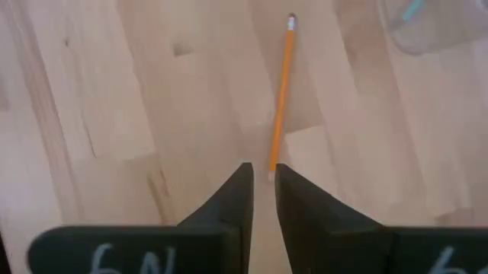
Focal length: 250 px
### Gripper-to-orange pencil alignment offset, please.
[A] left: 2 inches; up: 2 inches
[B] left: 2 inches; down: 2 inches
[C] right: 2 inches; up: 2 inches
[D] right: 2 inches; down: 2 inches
C

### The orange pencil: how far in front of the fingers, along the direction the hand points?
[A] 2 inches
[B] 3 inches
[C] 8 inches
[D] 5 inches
C

